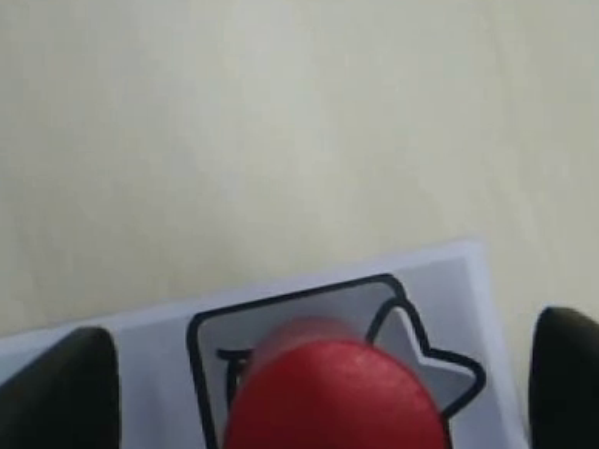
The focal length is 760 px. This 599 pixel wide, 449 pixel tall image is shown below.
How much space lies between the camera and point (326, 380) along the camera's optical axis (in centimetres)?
11.7

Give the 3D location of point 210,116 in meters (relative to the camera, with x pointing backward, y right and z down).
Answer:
(-0.174, -0.020, -0.025)

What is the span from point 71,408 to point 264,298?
0.247ft

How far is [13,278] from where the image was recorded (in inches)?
6.68

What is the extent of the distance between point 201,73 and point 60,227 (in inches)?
1.86

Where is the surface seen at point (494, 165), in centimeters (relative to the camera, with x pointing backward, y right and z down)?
(-17.6, 4.5, -1.4)

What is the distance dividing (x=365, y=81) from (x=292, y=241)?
41 millimetres

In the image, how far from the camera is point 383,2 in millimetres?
177

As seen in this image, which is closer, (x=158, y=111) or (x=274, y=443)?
(x=274, y=443)

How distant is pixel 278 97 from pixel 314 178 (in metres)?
0.020

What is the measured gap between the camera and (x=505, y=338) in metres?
0.174

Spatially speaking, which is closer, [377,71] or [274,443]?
[274,443]

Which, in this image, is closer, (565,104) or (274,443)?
(274,443)

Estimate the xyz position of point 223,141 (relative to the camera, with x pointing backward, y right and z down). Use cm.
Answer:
(-17.3, -1.8, -1.9)

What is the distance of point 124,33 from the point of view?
0.174 metres

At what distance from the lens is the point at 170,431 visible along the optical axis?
0.169 metres

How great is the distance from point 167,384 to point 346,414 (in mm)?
65

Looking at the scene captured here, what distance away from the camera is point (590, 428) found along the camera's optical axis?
0.327 feet

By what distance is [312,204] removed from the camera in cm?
17.4

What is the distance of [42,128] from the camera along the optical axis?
0.172 m
